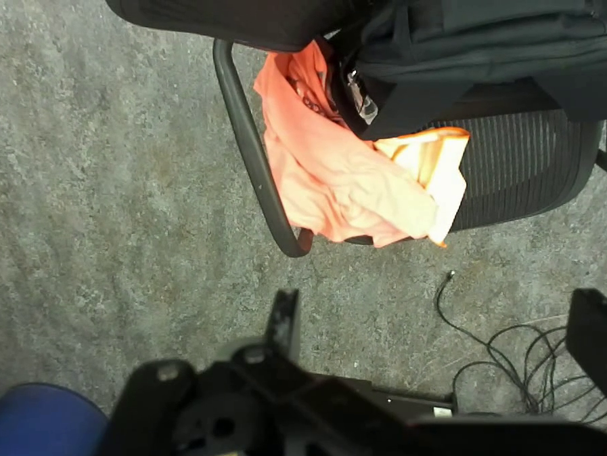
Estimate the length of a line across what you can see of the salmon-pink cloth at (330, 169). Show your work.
Real size ~ 39.4 cm
Edges: (259, 74), (386, 244)
Size in the image = sqrt((386 - 259)**2 + (244 - 74)**2) = 212 px
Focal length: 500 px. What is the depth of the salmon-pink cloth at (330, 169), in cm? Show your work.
Distance = focal length * real size / size in the image = 500 * 39.4 / 212 = 92.9 cm
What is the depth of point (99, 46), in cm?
130.4
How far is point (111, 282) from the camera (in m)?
1.721
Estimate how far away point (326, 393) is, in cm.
9.5
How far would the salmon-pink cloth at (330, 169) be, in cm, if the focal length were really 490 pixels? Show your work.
Distance = focal length * real size / size in the image = 490 * 39.4 / 212 = 91.1 cm
